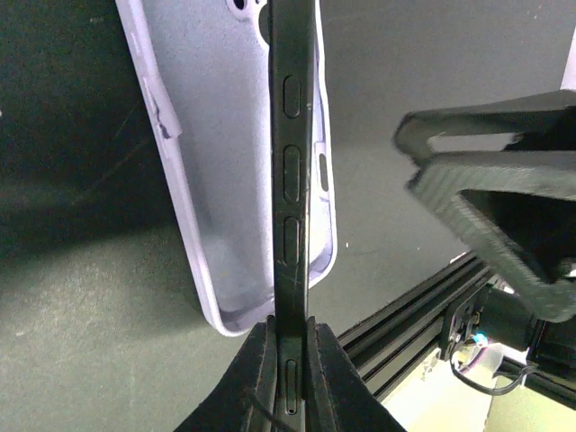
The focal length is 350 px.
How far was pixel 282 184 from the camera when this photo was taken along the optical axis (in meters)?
0.07

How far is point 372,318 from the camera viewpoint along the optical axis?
0.27 meters

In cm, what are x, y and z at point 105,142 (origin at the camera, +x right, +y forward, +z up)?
(-5.6, 10.8, 2.3)

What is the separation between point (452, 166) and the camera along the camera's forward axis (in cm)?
11.8

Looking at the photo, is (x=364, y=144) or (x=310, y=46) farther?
(x=364, y=144)

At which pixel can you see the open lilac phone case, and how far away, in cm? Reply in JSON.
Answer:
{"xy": [220, 180], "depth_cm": 14.1}

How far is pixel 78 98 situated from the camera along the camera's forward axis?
10.0cm

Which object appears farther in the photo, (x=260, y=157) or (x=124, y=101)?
(x=260, y=157)

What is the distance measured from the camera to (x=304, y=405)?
0.287 feet

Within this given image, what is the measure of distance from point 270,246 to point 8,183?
4.03 inches

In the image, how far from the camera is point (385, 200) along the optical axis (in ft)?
0.77

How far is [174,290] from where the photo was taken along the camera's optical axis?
0.14m

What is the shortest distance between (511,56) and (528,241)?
0.29 meters

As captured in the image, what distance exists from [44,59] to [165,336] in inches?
3.96

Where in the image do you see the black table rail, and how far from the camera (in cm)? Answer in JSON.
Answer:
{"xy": [422, 305], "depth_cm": 33.4}

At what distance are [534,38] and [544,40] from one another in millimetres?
44

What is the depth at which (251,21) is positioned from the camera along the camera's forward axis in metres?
0.13

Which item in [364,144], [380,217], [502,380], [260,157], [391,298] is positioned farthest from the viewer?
[502,380]

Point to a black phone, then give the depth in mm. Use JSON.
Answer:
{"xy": [292, 163], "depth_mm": 67}

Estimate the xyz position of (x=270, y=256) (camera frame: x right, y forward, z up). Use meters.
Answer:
(-0.009, 0.170, -0.018)
